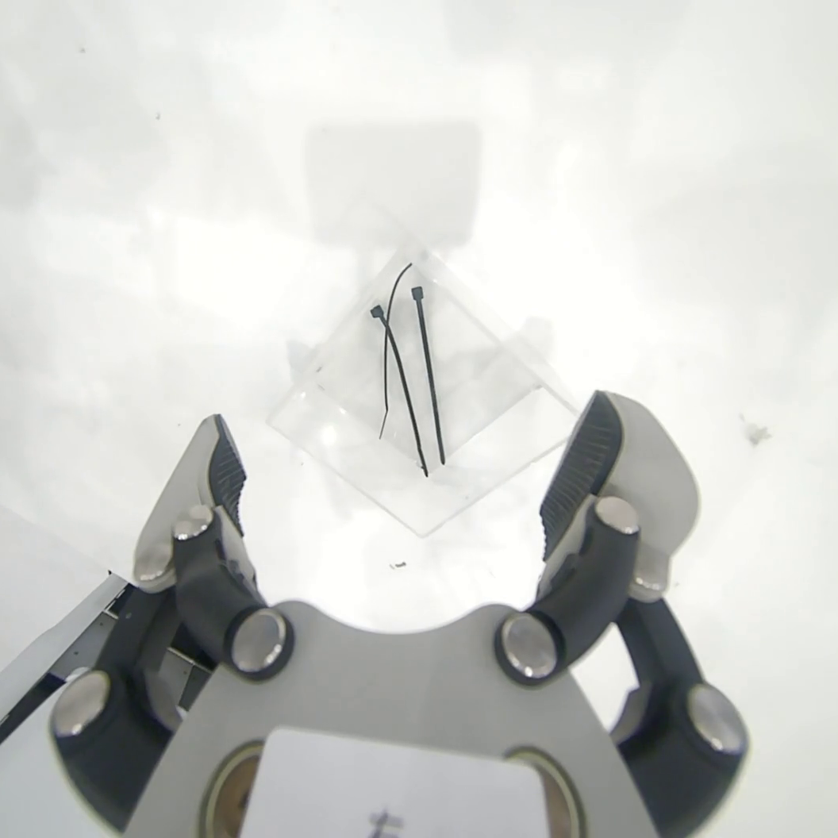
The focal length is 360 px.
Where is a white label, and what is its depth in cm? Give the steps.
Location: (319, 784)
Endpoints: (255, 782), (540, 782)
Size in pixels = 540 - 255 = 285 px
Actual size ~ 3.7 cm
Distance from the camera = focal length * actual size / size in pixels = 360 * 3.7 / 285 = 4.7 cm
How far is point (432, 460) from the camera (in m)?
0.196
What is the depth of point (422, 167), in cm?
13.6
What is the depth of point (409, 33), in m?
0.120
